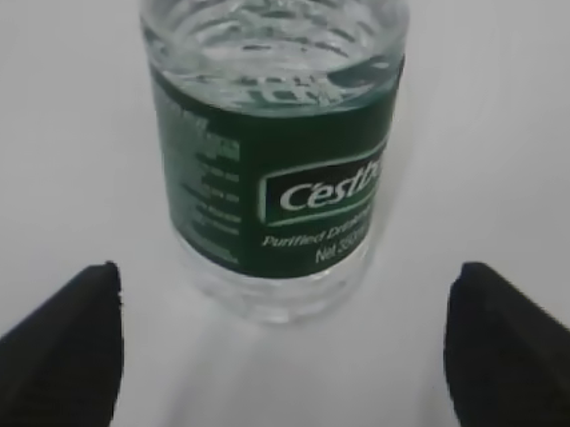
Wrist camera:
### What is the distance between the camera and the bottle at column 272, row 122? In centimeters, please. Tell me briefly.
Roughly 13.2 centimetres from the viewpoint.

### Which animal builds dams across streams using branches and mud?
The beaver

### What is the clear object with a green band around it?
It is a bottle of purified drinking water.

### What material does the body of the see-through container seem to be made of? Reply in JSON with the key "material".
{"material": "clear plastic"}

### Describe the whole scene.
A clear bottle with a green label stands on a plain, pale surface. Two dark gripper fingers reach in from the lower left and lower right corners. The image is somewhat blurry, and nothing else stands out around the bottle.

